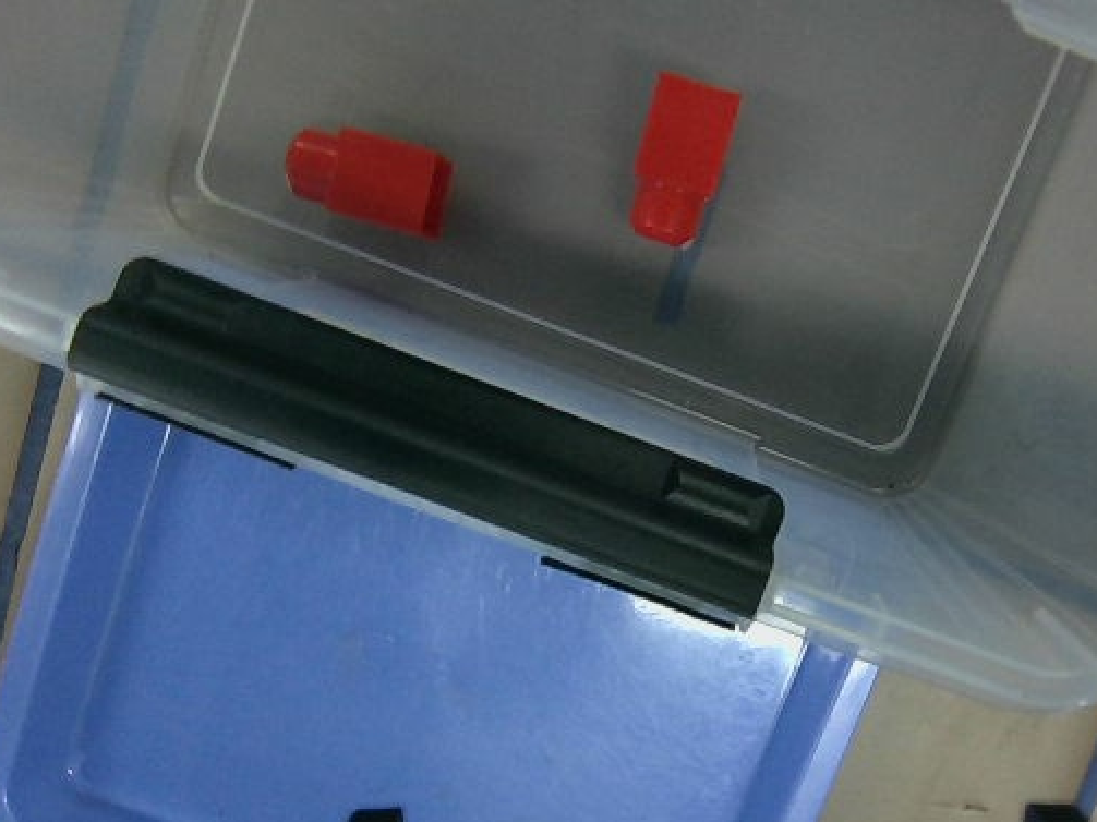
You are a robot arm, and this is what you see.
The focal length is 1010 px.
- Jaw opening for the red block at (389, 182)?
- 1.2 inches
- I'm curious how long the red block at (389, 182) is.
- 2.4 inches
- What depth would a depth sensor at the camera report for the red block at (389, 182)?
- 14.6 inches
